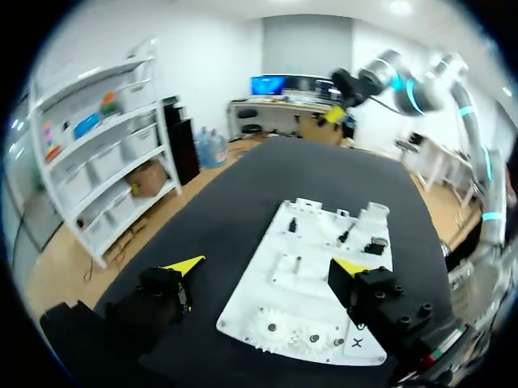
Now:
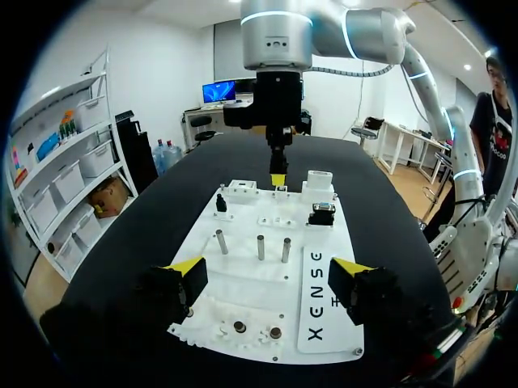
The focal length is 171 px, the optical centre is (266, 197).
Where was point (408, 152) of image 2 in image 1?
[445, 171]
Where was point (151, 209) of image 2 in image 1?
[214, 215]
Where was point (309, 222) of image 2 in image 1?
[364, 251]
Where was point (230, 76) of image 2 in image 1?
[278, 70]
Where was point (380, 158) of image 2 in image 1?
[417, 173]
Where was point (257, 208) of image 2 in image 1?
[321, 231]
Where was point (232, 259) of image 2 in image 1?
[302, 279]
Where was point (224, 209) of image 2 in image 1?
[294, 230]
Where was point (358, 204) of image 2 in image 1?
[401, 235]
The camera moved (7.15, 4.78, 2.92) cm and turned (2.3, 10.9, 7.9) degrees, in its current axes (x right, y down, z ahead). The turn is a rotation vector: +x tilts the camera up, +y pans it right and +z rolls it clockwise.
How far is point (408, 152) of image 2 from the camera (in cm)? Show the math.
Match in image 1: (445, 171)
Lens distortion: too large to triangulate
Depth by eye ≈ 211.3 cm
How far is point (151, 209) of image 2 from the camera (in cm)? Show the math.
Match in image 1: (214, 215)
Lens distortion: too large to triangulate
Depth by eye ≈ 30.8 cm
